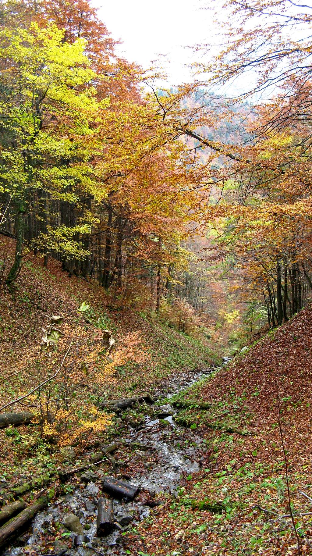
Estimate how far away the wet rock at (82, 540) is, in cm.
476.2
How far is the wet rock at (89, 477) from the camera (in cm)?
636.3
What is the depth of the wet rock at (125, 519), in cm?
534.4
